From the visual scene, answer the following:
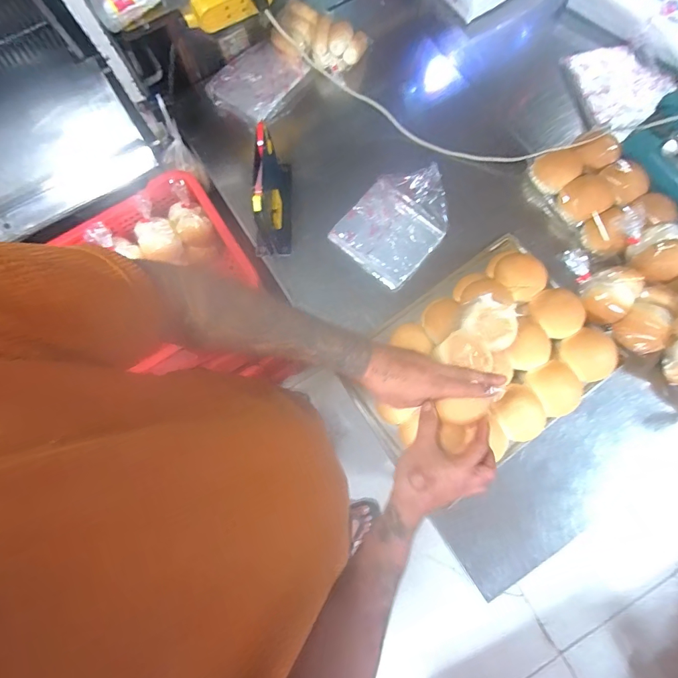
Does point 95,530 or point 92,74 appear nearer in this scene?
point 95,530

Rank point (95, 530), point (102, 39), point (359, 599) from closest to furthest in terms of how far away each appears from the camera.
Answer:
point (95, 530) < point (359, 599) < point (102, 39)

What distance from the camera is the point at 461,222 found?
845 millimetres

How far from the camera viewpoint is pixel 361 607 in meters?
0.395

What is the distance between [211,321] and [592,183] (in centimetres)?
76.5

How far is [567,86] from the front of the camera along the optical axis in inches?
34.22

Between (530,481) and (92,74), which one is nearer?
(530,481)

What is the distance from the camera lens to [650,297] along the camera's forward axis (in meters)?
0.676

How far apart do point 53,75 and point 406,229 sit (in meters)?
0.769

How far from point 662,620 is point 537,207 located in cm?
140.5

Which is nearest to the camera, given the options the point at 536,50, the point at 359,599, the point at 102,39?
the point at 359,599

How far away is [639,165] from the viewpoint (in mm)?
767

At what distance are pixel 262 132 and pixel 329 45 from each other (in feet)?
0.967

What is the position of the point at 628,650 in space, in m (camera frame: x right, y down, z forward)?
(0.926, 0.998, 1.207)

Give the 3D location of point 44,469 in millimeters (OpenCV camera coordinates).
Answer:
(-155, 69, 210)

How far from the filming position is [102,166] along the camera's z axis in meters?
0.857

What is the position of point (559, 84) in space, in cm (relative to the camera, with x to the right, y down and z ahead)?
(49.6, -57.0, 87.7)

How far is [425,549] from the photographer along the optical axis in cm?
133.6

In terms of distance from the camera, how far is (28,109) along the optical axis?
81.1 centimetres

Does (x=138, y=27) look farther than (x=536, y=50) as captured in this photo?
No

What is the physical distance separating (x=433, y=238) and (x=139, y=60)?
77.6 cm

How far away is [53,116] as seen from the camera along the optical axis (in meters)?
0.814

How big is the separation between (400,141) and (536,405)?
0.635 meters
